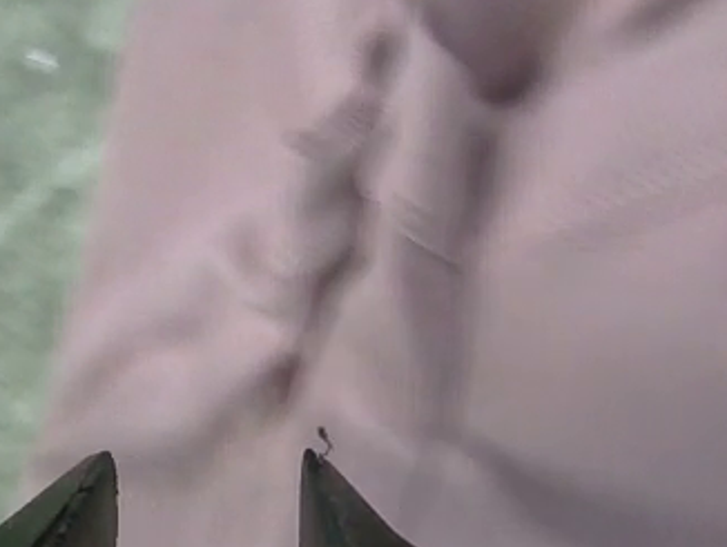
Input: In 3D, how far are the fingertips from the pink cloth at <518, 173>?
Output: Around 79 millimeters, I'd say.
